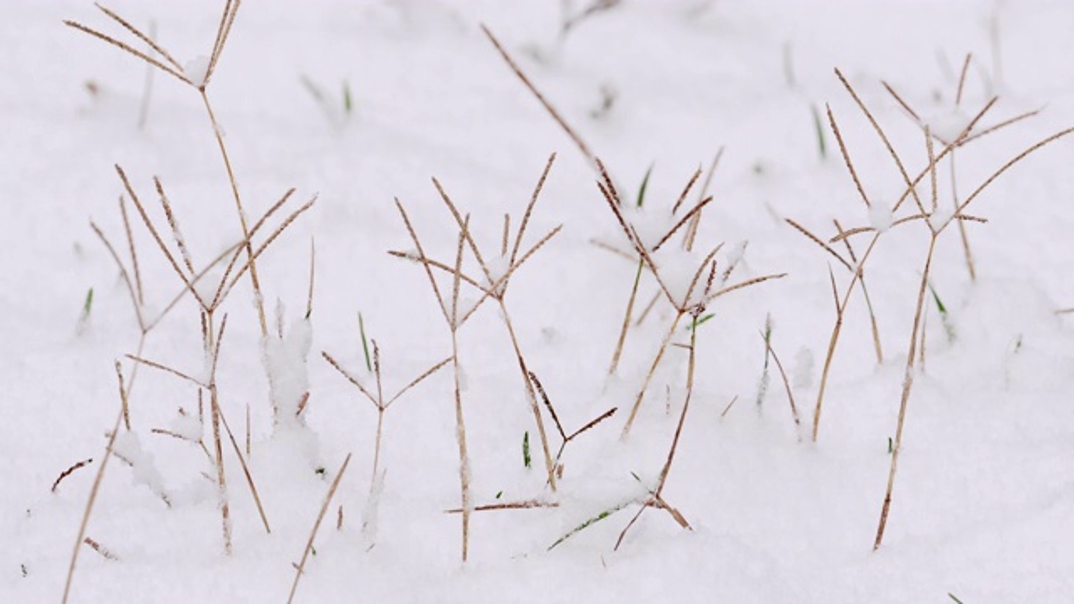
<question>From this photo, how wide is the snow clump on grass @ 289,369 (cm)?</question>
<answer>approx. 1.2 cm</answer>
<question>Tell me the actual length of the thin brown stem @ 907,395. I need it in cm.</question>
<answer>approx. 9.0 cm</answer>
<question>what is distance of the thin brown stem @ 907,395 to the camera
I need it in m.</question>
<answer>approx. 0.516 m</answer>
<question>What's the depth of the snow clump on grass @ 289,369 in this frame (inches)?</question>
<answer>approx. 21.1 in</answer>
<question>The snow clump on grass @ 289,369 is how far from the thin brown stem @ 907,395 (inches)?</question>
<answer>approx. 7.0 in</answer>
